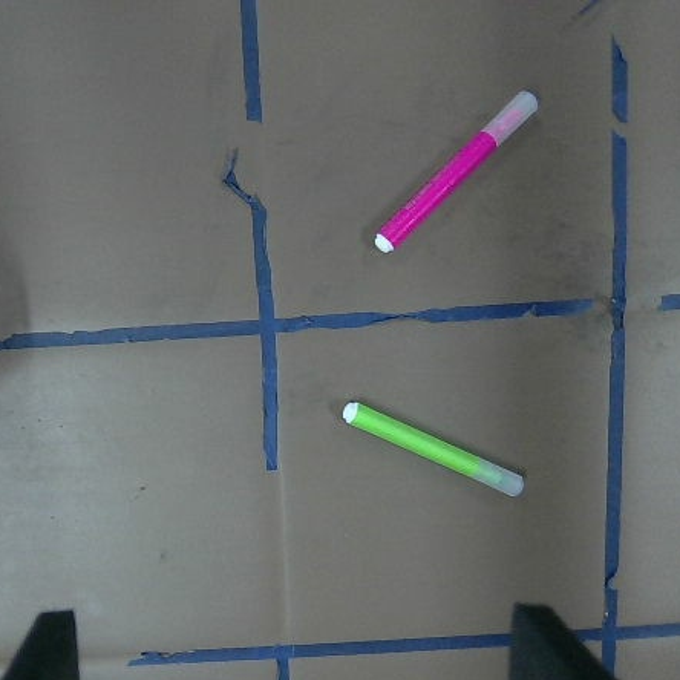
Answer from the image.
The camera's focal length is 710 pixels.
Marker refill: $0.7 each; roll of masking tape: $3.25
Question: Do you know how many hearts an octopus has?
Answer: Three

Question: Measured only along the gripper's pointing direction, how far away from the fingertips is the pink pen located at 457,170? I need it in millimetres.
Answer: 309

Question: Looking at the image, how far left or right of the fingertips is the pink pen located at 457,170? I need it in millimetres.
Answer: right by 128

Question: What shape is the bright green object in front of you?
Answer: It's a long, thin cylinder.

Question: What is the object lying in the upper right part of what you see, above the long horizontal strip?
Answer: It's a pink marker with a translucent cap.

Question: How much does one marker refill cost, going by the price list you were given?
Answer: $0.7

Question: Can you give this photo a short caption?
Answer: Two bright markers among blue tape lines

